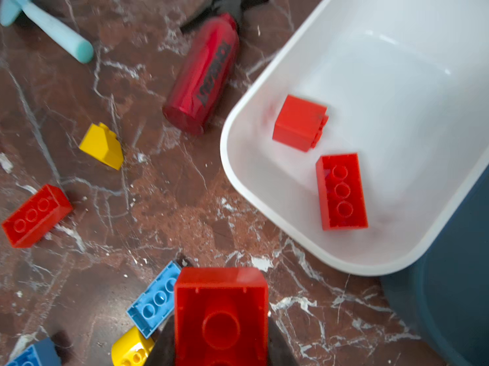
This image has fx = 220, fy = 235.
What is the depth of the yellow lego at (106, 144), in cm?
24.8
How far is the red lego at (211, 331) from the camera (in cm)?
7.2
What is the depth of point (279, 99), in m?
0.226
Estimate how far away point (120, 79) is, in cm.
28.4
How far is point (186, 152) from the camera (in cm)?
25.3
